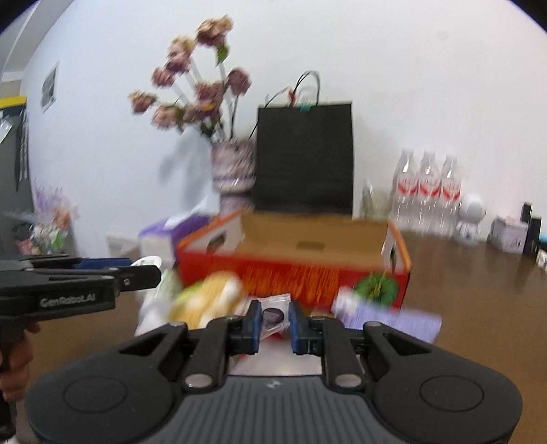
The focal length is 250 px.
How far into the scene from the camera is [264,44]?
1.999ft

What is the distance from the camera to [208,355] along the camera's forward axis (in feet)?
0.222

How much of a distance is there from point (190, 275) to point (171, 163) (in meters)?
0.680

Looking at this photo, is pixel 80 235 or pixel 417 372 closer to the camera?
pixel 417 372

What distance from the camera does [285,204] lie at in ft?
2.149

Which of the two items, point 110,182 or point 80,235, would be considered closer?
point 110,182

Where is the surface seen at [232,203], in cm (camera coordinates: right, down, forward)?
(-12.2, -12.1, 71.8)

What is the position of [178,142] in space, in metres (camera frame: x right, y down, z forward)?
(-0.360, -0.386, 0.844)

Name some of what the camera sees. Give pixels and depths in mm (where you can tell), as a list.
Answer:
- small clear packet [273, 316]
- purple packet [386, 317]
- brown table [478, 290]: 339 mm
- box [290, 273]: 317 mm

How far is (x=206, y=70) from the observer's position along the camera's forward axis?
703mm

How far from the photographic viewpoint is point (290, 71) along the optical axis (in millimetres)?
623

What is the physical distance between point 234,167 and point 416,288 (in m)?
0.537

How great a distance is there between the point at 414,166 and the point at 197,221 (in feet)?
1.816

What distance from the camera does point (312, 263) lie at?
0.303 meters

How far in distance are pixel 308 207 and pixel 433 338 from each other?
17.83 inches

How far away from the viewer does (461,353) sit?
0.222 meters

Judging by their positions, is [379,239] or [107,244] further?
[107,244]

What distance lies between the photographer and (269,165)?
63.7 centimetres
